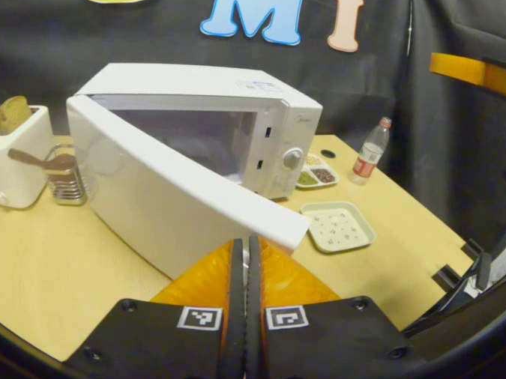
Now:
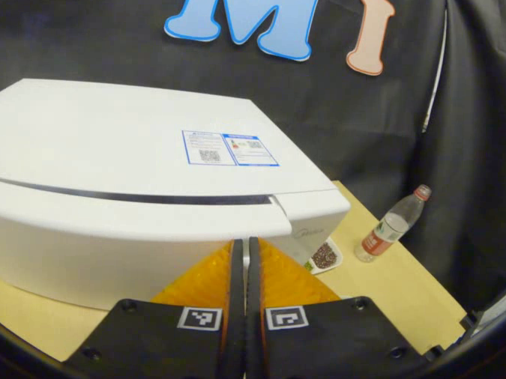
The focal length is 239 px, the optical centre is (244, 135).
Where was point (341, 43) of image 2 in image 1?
[323, 30]
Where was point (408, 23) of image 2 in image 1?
[377, 9]
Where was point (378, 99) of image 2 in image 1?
[357, 69]
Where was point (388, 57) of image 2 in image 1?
[361, 37]
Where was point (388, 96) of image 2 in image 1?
[365, 67]
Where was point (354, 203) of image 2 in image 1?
[346, 148]
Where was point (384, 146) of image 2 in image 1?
[368, 106]
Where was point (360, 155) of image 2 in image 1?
[347, 112]
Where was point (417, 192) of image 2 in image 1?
[382, 122]
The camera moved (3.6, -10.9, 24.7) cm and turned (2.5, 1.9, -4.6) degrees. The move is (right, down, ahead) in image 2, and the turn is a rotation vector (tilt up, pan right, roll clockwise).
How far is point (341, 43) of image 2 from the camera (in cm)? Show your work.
Match in image 1: (323, 30)
Lens distortion: too large to triangulate
Depth ≈ 56.8 cm
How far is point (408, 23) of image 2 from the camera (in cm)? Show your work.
Match in image 1: (377, 9)
Lens distortion: too large to triangulate
Depth ≈ 59.3 cm
